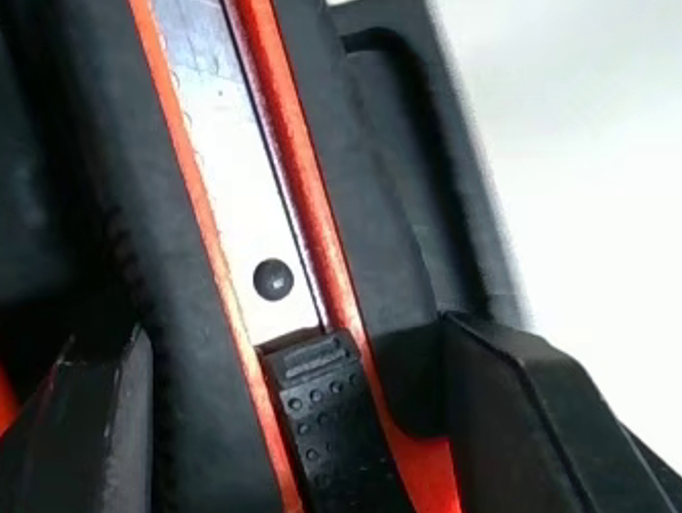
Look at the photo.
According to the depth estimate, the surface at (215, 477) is 9.0 centimetres from the camera.
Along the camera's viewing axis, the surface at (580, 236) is 12.7 centimetres out.
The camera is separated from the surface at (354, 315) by 10.0 centimetres.
